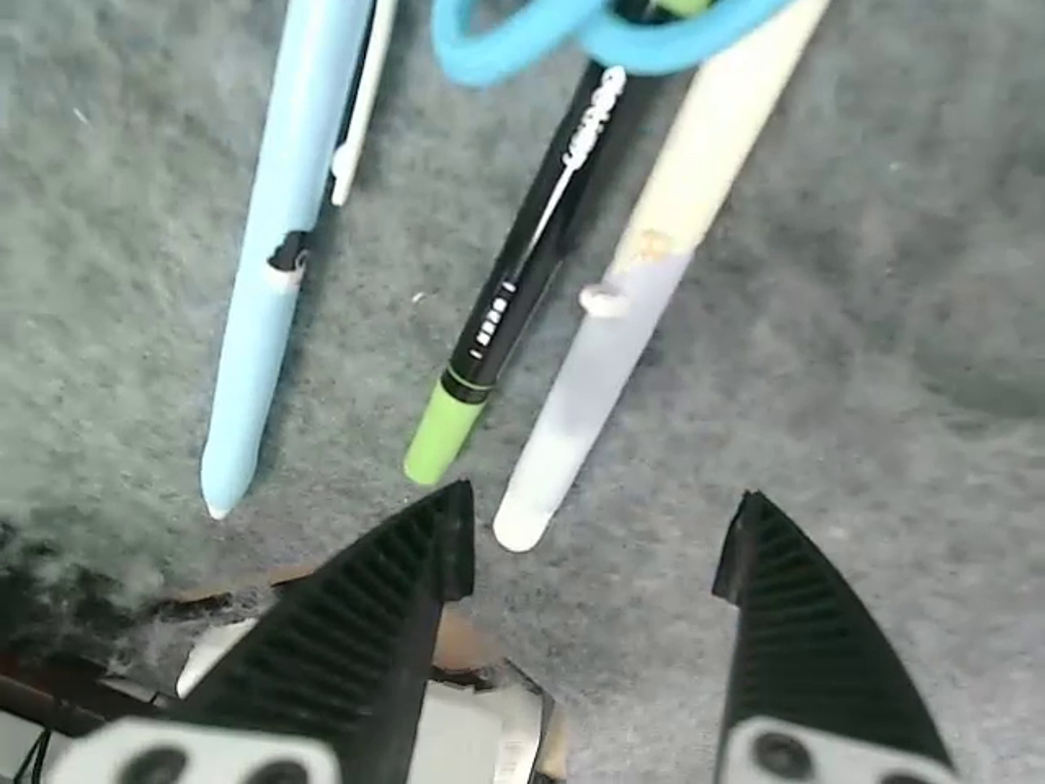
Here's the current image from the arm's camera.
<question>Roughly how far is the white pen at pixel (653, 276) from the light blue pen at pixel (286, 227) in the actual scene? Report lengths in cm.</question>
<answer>7 cm</answer>
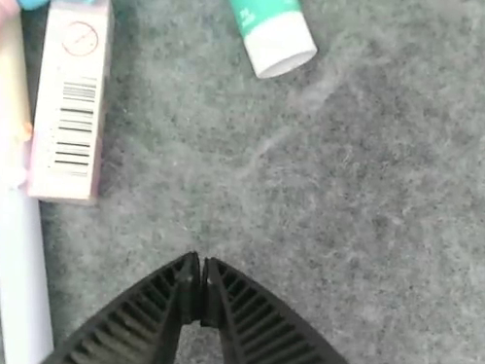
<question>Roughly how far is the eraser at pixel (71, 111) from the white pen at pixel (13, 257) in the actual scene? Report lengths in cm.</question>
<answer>5 cm</answer>
